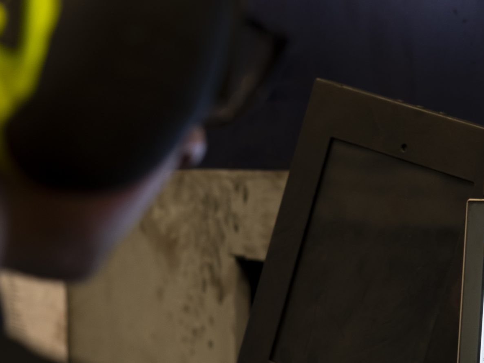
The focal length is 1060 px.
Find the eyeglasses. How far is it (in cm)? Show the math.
Pixel: (248, 70)
Edges: (224, 126), (265, 27)
Size in pixels = √((265 - 224)² + (126 - 27)²) = 107 px
Physical size ≈ 5.9 cm
Distance from the camera = focal length × physical size / size in pixels = 1060 × 5.9 / 107 = 58.4 cm
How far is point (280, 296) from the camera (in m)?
0.972
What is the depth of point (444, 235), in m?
0.897
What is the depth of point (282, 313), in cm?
97.2
